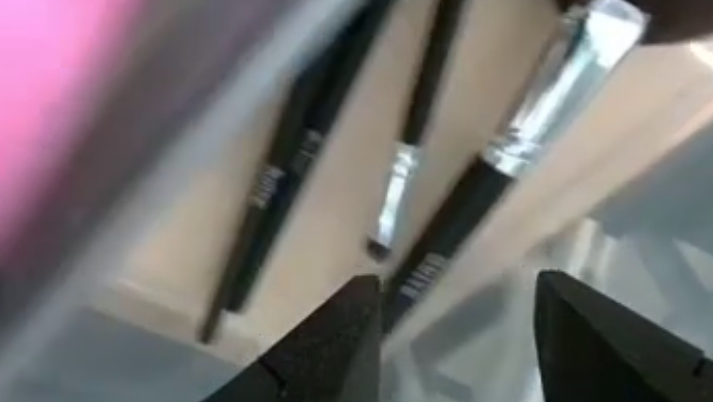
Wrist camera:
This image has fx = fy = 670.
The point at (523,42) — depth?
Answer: 143 mm
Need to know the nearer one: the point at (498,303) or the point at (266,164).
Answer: The point at (266,164)
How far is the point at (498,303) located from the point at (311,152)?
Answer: 81 mm
